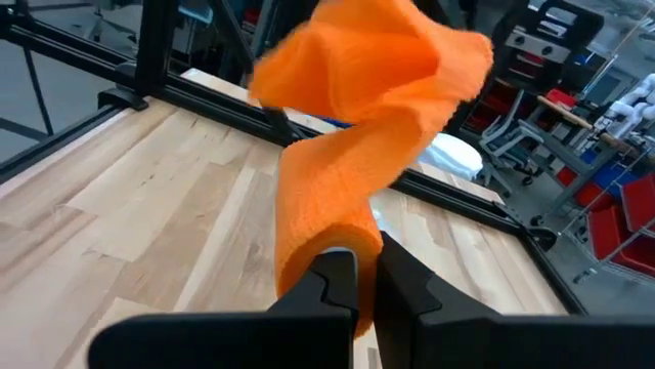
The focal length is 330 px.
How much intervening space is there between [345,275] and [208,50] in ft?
8.64

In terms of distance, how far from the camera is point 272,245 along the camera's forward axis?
0.37 metres

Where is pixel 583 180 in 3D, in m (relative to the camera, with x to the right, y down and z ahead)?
(2.208, -0.040, 2.848)

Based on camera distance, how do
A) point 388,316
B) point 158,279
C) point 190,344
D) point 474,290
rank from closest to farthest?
point 190,344 → point 388,316 → point 158,279 → point 474,290

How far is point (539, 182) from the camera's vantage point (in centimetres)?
372.4

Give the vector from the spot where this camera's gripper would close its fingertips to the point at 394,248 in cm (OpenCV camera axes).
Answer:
(0.7, -0.2, -2.0)

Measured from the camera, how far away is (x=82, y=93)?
1717 mm

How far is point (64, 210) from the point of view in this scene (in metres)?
0.30

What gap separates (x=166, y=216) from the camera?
0.34 metres

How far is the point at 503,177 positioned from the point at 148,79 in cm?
377.7

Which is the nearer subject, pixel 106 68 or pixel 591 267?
pixel 106 68

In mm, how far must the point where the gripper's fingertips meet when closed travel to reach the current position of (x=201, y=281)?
240

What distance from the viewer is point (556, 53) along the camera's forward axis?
0.22m

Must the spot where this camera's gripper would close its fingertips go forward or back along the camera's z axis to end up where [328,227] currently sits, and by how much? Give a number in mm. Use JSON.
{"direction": "back", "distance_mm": 26}

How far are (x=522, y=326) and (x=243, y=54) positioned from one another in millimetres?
522

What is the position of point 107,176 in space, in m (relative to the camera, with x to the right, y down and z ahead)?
(-0.240, -0.009, 0.356)

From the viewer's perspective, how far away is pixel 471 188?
0.76 metres

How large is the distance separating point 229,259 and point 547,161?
12.811 ft

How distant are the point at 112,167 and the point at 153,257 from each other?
13.9 centimetres

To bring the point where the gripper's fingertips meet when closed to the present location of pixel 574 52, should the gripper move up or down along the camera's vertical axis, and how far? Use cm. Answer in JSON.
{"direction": "up", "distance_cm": 10.6}

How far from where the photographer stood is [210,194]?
0.40 meters

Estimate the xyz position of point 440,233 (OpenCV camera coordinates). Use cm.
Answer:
(18.3, 7.8, 54.5)

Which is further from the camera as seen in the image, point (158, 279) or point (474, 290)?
point (474, 290)

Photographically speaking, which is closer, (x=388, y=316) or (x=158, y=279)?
(x=388, y=316)

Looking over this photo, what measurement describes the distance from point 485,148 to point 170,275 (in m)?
3.50

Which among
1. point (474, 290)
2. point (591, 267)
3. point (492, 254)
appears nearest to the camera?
point (474, 290)

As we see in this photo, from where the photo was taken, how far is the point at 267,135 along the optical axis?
0.56 metres
